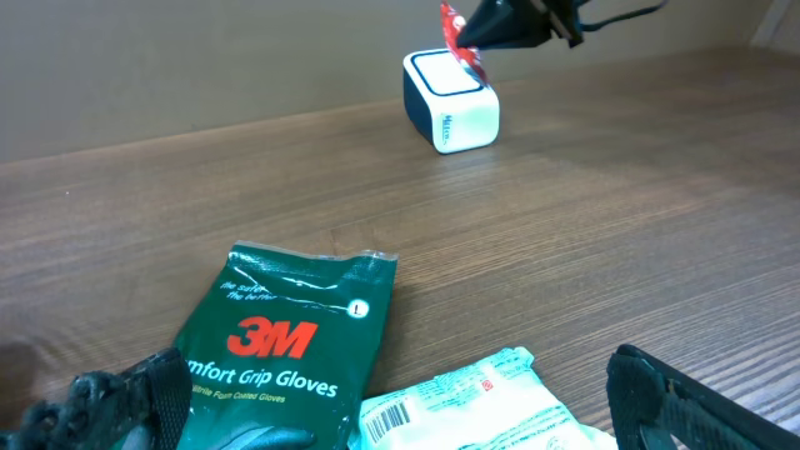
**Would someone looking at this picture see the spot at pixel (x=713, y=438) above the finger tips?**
No.

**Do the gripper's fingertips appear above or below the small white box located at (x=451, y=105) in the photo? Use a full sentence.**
In the photo, the gripper's fingertips are below the small white box located at (x=451, y=105).

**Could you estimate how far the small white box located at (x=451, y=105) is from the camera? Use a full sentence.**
The scene depth at the small white box is 18.1 in.

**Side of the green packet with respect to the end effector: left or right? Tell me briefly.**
The green packet is positioned to the gripper's left.

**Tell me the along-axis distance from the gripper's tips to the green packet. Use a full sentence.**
In the gripper's forward direction, the gap from the tips to the green packet measures 5.2 in.

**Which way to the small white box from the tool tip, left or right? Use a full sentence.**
To bring the tool in line with the small white box, nudge it right.

